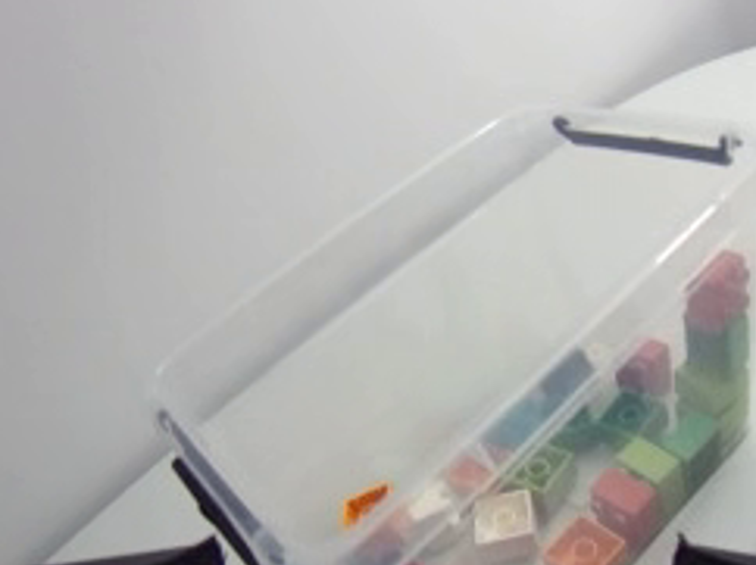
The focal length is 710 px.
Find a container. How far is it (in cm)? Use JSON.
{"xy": [407, 373], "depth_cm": 40.8}
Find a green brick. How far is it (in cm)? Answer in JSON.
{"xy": [645, 460], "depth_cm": 31.7}
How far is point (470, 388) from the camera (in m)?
0.438
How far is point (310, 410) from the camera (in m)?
0.376
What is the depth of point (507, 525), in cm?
26.3
